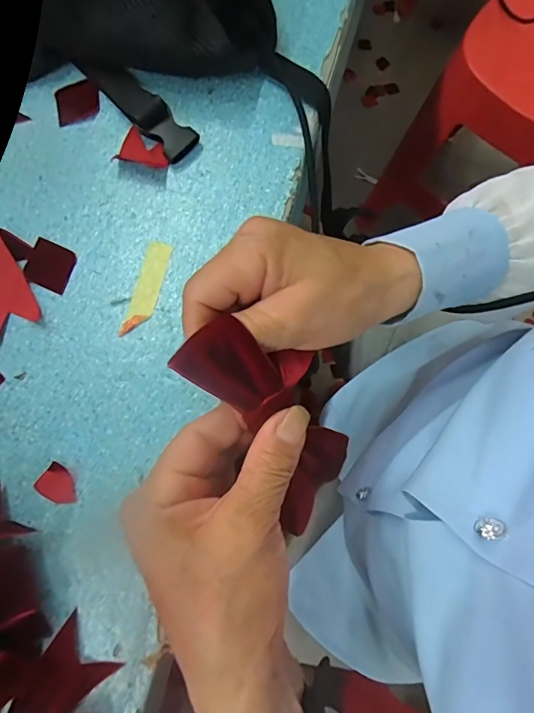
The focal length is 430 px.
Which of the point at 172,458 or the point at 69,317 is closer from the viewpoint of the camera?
the point at 172,458

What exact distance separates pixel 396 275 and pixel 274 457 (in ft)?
0.352

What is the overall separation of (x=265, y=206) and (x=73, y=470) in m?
0.228

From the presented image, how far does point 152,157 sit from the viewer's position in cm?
32.4

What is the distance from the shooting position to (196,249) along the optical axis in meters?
0.309

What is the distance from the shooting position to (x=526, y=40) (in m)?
0.810

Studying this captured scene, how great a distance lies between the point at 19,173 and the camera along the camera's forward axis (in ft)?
1.063

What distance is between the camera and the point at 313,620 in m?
0.372

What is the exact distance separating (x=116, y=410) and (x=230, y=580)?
165 millimetres

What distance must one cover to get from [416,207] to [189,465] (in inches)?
33.50

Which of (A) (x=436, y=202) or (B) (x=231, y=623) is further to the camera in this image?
(A) (x=436, y=202)

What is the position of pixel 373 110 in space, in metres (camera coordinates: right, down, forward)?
(0.293, -0.672, 1.164)

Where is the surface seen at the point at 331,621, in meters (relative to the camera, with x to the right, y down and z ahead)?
(0.057, 0.232, 0.373)

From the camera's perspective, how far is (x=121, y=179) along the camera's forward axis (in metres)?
0.321

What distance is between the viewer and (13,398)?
0.952 feet

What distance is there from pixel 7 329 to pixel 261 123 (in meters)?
0.243

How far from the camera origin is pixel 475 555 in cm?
18.2

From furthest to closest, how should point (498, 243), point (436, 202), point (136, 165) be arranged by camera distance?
point (436, 202)
point (136, 165)
point (498, 243)

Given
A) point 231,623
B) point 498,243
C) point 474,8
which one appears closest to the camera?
point 231,623

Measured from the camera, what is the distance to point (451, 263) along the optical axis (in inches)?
8.77

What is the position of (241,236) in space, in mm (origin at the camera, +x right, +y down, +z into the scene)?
(-12, -53, 189)

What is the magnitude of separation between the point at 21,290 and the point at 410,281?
263 mm

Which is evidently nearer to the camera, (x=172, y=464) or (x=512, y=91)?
(x=172, y=464)
